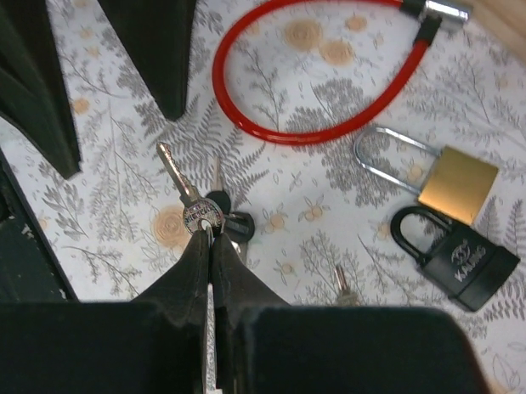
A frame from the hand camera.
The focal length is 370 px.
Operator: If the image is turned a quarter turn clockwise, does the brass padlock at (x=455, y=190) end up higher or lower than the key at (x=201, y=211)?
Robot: Lower
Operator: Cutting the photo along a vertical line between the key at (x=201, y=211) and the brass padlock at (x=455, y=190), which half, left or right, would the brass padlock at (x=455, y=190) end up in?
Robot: Right
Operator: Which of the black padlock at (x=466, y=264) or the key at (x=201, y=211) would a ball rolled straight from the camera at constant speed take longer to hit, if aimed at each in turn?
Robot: The black padlock
